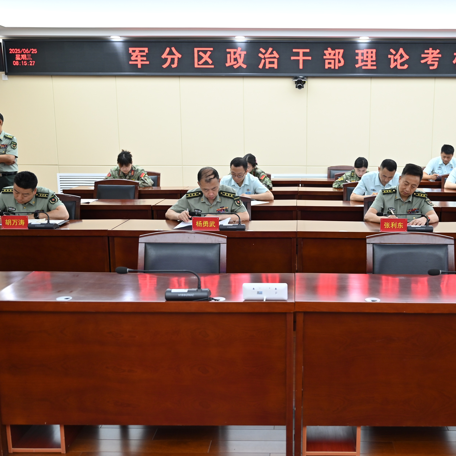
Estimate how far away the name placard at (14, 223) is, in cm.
446.2
